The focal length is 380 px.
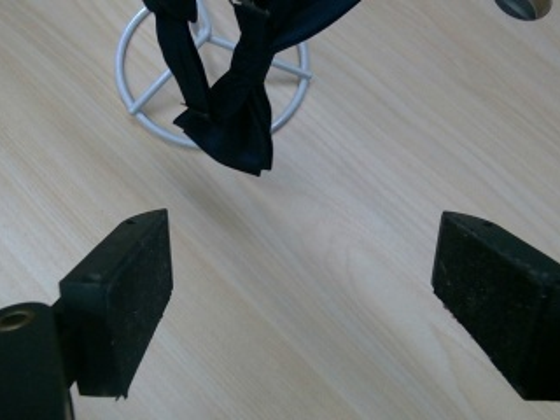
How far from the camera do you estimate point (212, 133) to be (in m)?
0.179

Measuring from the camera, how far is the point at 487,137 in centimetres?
27.8

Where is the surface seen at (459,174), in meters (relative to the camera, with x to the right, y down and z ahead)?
(0.125, -0.025, 0.268)

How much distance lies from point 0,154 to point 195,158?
12.7 cm

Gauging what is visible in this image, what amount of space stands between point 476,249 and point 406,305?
17.0cm

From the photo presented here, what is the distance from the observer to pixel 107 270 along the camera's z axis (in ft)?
0.221

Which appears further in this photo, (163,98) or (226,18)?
(226,18)

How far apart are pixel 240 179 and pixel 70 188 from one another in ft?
0.360

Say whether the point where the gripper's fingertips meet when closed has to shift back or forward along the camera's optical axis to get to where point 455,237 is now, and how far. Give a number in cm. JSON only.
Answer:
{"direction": "back", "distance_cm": 2.4}

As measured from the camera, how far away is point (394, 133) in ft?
0.891

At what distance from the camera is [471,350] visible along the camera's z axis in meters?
0.237

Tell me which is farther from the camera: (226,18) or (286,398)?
(226,18)

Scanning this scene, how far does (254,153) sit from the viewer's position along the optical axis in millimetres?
183

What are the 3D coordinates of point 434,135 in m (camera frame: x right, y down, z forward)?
(0.110, -0.053, 0.275)

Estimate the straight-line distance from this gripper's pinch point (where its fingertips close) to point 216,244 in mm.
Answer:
136

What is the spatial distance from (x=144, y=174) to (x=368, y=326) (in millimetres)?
172

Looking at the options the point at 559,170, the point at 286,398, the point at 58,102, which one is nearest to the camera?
the point at 286,398

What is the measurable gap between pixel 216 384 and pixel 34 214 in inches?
6.09

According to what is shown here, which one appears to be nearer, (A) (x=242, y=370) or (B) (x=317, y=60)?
(A) (x=242, y=370)

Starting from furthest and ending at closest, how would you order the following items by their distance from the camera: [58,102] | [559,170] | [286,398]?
1. [559,170]
2. [58,102]
3. [286,398]

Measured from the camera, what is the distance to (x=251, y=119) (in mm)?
171

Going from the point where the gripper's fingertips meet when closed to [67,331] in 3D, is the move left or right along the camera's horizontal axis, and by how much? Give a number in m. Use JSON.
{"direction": "left", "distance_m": 0.042}

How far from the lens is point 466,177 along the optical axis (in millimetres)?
268

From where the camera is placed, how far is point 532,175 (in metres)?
0.273

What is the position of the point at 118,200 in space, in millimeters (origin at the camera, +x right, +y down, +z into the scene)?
(-104, -6, 242)

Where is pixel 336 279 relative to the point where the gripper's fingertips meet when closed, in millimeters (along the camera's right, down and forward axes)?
(30, 37, 128)
